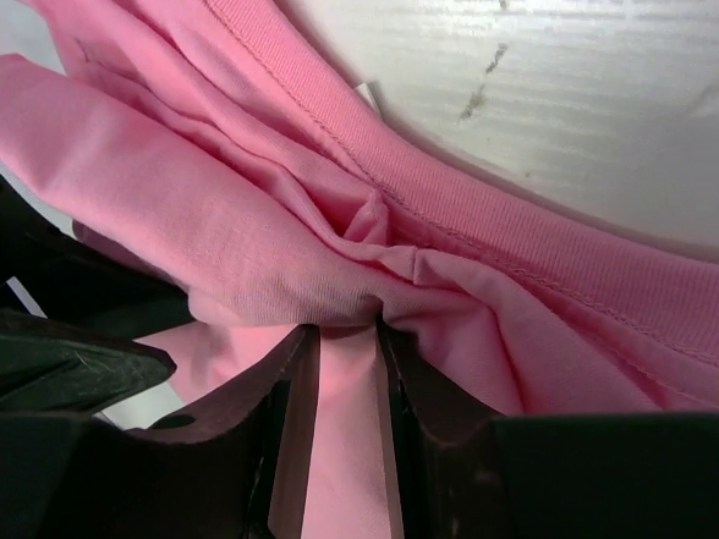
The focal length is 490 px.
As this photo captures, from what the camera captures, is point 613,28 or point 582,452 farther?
point 613,28

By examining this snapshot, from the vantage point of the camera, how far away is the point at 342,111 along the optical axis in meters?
0.13

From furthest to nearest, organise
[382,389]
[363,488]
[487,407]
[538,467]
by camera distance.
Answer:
[363,488], [382,389], [487,407], [538,467]

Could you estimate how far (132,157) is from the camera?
0.558 ft

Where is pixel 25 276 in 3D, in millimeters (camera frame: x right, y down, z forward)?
(-160, 4, 231)

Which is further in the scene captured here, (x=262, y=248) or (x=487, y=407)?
(x=262, y=248)

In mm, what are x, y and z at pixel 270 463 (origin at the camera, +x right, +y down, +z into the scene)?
(-14, 31, 78)

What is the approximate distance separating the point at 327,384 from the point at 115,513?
5.08 inches

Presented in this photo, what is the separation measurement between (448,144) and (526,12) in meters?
0.03

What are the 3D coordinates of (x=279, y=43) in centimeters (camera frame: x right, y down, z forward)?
(-2.2, -6.2, 13.2)

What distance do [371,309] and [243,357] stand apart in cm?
7.4

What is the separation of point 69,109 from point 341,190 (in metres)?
0.12

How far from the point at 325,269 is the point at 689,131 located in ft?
0.30

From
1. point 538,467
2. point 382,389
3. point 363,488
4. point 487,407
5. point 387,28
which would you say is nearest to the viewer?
point 538,467

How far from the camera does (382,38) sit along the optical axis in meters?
0.11

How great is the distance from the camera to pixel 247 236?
151 mm

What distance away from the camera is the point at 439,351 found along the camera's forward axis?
0.13 meters

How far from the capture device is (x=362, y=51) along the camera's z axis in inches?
4.51

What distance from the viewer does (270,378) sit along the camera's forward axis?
9.5 centimetres

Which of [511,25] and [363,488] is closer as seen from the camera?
[511,25]

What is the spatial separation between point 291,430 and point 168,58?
0.437 ft

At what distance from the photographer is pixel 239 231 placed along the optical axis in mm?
153

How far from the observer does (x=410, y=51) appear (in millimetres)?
106
